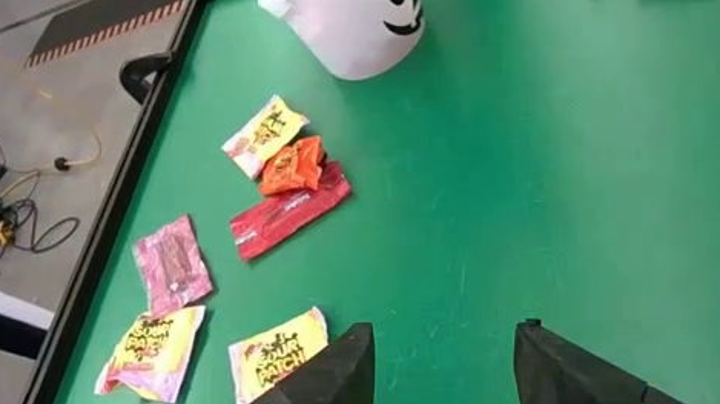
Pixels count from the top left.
1. How far must I push the gripper forward so the fingertips line up with the white bucket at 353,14 (mm)?
approx. 357 mm
2. How far must I push the gripper forward so the fingertips line up with the packet at 145,367 (mm)?
approx. 243 mm
3. Where does the packet at 145,367 sit laterally compared with the fingertips (mm)?
left 215 mm
4. Looking at the image, how far left or right of the fingertips is the white bucket (mm)?
left 50 mm
5. How far vertically does the white bucket sit from the gripper's forward line, in the gripper's own frame (mm)?
up 104 mm
